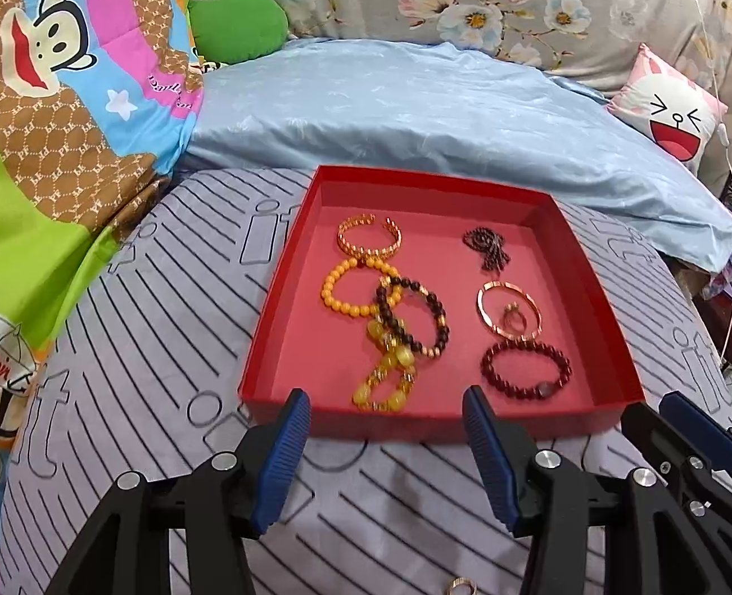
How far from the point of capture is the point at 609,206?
0.459 metres

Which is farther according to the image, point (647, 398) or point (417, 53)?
point (417, 53)

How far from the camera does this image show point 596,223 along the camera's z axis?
37.7 centimetres

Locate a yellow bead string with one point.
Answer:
(385, 377)

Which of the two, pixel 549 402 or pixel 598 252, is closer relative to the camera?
pixel 549 402

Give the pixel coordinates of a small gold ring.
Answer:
[461, 591]

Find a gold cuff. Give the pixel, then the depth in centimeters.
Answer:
(369, 236), 32.3 centimeters

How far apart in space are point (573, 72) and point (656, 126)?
1.222 ft

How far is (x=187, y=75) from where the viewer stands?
1.807ft

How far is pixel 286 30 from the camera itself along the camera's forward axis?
0.873 metres

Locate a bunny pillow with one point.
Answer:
[669, 112]

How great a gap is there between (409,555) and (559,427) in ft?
0.386

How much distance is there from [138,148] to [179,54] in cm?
35.9

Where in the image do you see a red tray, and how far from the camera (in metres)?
(283, 297), 0.238 metres

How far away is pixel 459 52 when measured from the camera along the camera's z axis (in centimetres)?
90.5

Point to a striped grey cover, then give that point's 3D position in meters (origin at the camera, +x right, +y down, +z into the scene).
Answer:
(158,331), at (-0.168, 0.027, 0.243)

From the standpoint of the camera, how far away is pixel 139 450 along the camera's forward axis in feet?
0.587

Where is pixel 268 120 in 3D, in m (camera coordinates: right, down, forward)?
(-0.143, -0.254, 0.438)

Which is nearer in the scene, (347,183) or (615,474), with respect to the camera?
(615,474)

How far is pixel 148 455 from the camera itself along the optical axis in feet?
0.582

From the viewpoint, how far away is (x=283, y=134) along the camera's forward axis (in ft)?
1.440

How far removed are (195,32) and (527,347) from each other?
1.069 metres

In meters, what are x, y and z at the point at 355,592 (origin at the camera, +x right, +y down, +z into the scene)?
(-0.008, 0.159, 0.137)
